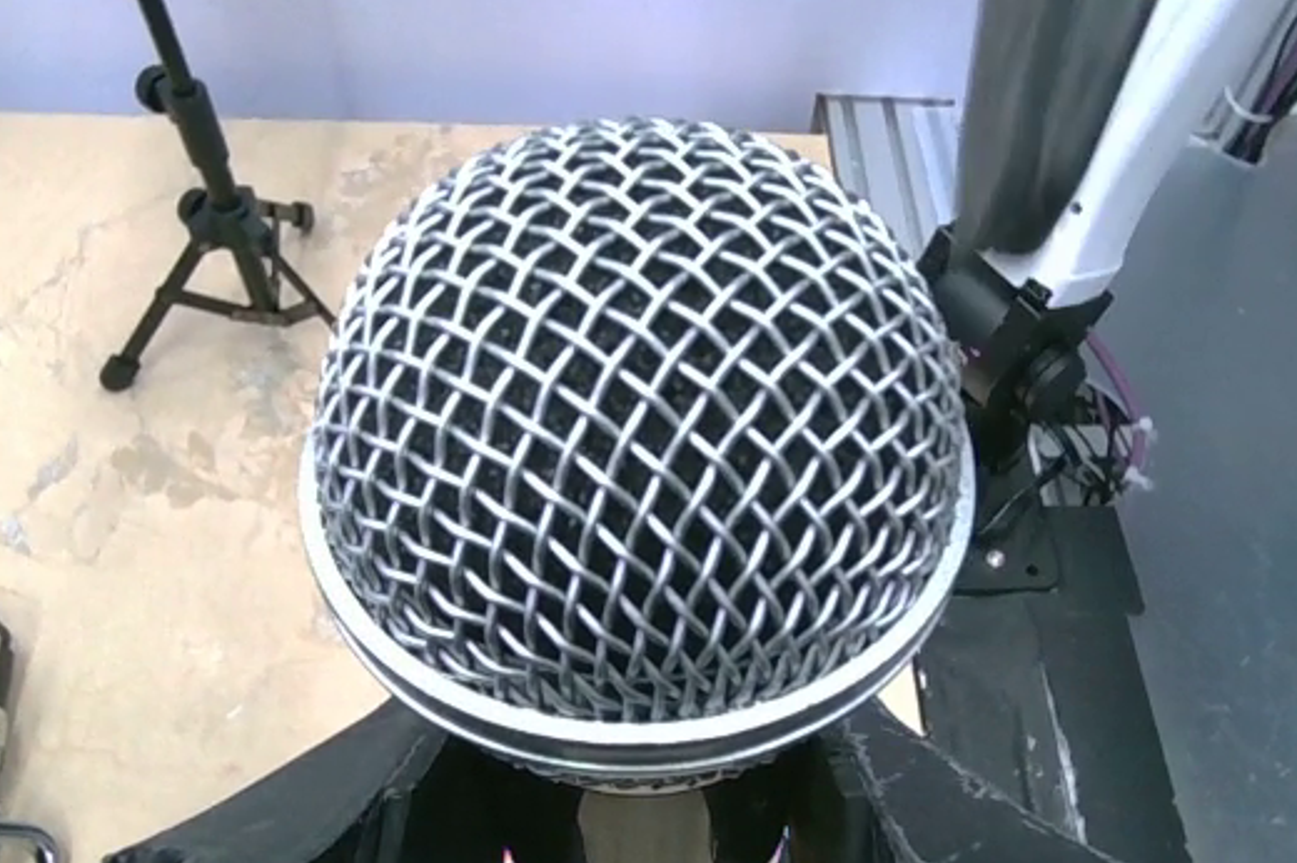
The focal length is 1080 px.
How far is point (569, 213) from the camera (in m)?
0.073
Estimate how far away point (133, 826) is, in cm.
46.5
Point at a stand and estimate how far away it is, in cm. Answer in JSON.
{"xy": [230, 223], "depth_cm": 54.4}
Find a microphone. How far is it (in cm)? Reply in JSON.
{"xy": [634, 460], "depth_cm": 6.5}
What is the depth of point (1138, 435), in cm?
61.1
